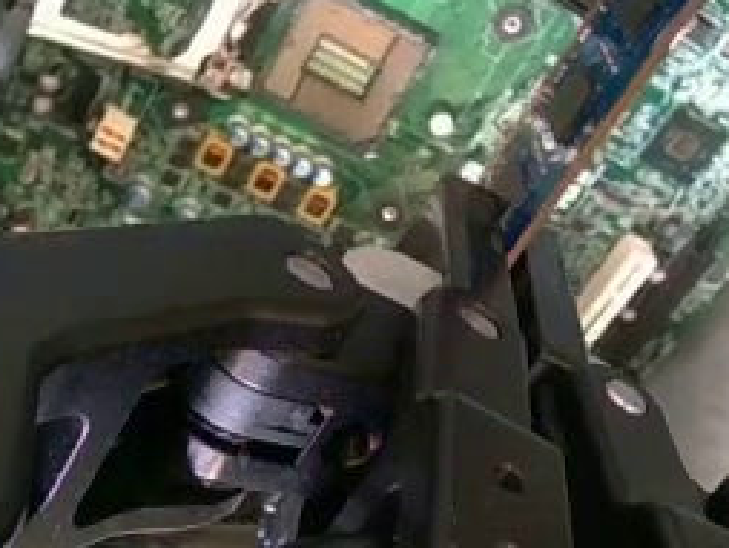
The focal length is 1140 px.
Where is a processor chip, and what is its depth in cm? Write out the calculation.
Position in the image: (345, 64)
Opposite edges: (286, 36), (400, 96)
Apparent size = sqrt((400 - 286)^2 + (96 - 36)^2) = 129 px
Real size: about 3.9 cm
Depth = focal length * real size / apparent size = 1140 * 3.9 / 129 = 34.5 cm
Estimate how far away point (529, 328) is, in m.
0.136
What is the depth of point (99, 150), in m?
0.345
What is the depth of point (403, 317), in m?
0.124
